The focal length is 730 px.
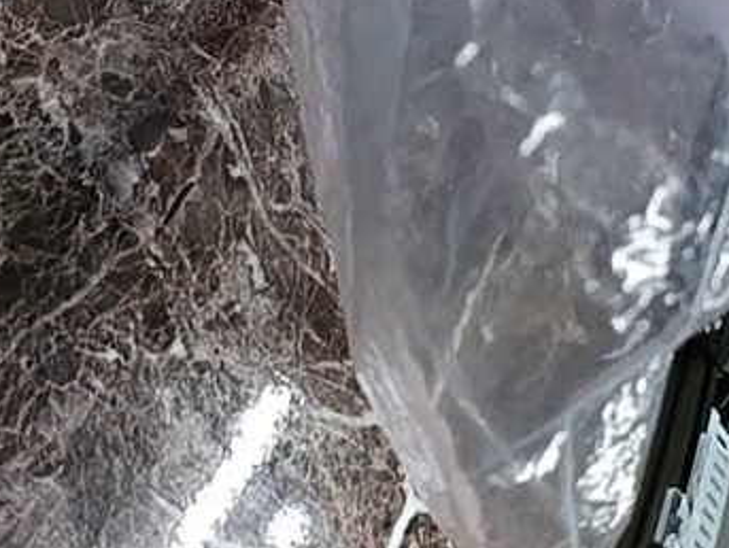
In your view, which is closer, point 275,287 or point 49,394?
point 49,394

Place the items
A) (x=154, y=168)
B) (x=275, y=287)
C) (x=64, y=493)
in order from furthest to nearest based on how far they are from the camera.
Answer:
(x=275, y=287)
(x=154, y=168)
(x=64, y=493)

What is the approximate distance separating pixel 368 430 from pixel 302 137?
10.2cm

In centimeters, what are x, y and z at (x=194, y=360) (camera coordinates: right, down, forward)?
(-4.9, 2.5, 20.8)

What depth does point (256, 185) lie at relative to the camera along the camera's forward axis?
0.23m

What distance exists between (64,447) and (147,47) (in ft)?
0.40

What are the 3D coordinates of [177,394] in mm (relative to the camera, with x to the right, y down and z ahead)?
(-53, 34, 202)

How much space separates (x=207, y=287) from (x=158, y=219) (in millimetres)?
25

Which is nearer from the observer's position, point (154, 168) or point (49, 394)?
point (49, 394)

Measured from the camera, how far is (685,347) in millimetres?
407

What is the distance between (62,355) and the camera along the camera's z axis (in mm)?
182

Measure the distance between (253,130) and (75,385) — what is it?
10.1 cm

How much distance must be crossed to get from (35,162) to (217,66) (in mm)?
72

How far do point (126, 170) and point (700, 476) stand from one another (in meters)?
0.35

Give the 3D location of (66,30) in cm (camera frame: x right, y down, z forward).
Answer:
(-9.0, -6.9, 19.7)

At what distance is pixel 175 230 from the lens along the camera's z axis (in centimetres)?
21.2

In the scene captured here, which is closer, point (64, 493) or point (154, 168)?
point (64, 493)

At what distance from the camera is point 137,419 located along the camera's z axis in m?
0.19

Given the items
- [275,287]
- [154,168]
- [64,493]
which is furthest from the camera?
[275,287]

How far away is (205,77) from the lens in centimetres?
22.7

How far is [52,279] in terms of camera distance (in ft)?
0.60

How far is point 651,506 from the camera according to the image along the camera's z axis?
34.5cm

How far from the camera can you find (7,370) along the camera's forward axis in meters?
0.17
